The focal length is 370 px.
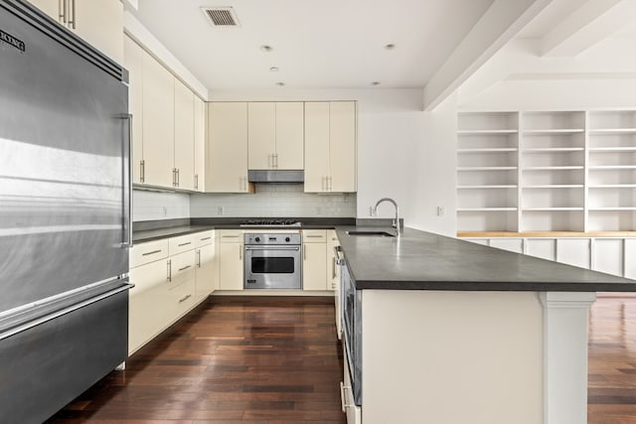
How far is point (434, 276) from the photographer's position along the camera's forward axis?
4.09 feet

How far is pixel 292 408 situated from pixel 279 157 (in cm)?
322

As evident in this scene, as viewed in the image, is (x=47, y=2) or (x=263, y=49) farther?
(x=263, y=49)

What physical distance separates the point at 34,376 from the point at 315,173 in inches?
138

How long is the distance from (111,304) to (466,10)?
3.13 metres

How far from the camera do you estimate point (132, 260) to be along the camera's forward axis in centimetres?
253

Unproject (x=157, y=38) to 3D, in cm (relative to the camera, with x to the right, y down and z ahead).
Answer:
(-140, -151, 323)

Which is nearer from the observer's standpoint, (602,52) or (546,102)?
(602,52)

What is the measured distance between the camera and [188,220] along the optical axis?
495cm

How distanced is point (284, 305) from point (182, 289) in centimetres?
124

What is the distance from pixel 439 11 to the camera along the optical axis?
275 centimetres

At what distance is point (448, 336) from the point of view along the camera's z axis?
4.15 feet

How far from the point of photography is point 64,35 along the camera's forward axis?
1.79m

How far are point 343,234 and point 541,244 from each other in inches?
122

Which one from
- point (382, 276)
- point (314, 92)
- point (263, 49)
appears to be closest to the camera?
point (382, 276)

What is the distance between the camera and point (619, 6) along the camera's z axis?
2.80 meters

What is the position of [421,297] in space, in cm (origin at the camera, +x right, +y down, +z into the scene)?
(36, 30, 128)

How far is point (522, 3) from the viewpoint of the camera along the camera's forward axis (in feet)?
7.21

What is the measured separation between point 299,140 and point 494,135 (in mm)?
2639

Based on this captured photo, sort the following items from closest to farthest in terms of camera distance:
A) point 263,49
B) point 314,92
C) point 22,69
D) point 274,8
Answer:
point 22,69 → point 274,8 → point 263,49 → point 314,92

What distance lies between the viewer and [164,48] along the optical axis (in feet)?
11.2

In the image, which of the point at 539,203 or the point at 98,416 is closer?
the point at 98,416

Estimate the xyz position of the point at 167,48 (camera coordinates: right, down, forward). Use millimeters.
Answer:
(-1396, -1521, 3439)
